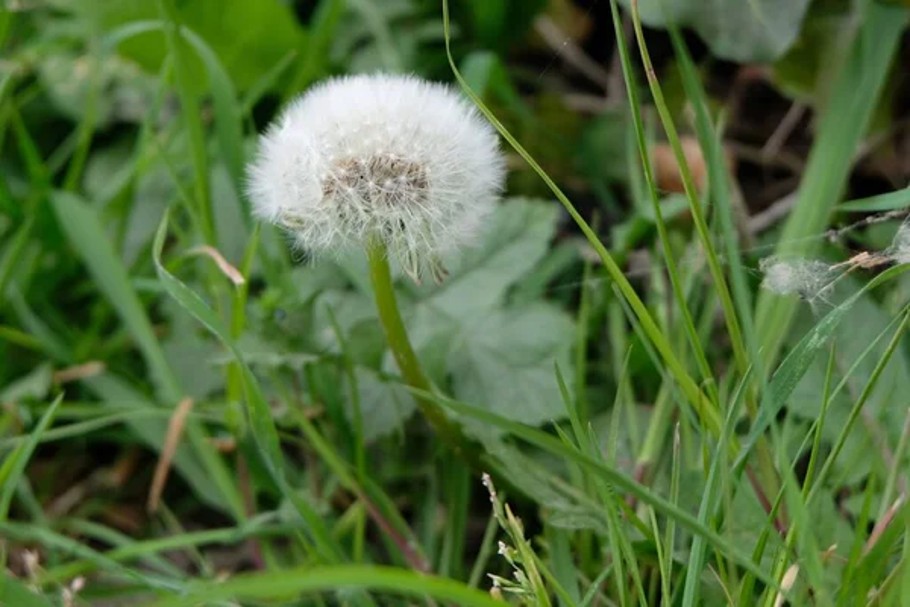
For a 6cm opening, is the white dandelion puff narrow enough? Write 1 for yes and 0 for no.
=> 1
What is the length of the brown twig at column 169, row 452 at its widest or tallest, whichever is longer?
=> 2.4cm
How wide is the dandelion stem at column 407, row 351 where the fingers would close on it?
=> 0.4cm
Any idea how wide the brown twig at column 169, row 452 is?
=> 0.3cm
